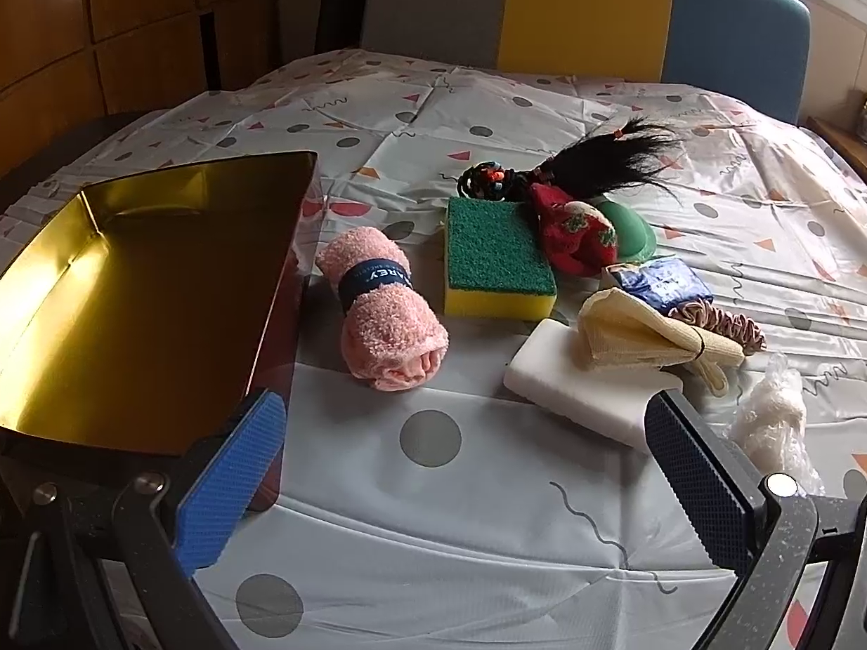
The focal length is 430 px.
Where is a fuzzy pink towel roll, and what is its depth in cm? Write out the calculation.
Location: (382, 310)
Edge pixels: (341, 330), (415, 291)
Size in pixels = sqrt((415 - 341)^2 + (330 - 291)^2) = 84 px
True size: about 4.6 cm
Distance = focal length * true size / size in pixels = 430 * 4.6 / 84 = 23.5 cm
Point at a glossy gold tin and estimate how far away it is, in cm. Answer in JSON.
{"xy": [116, 293], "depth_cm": 26.5}
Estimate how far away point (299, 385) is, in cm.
22.1
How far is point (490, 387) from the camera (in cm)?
23.3
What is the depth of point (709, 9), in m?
0.732
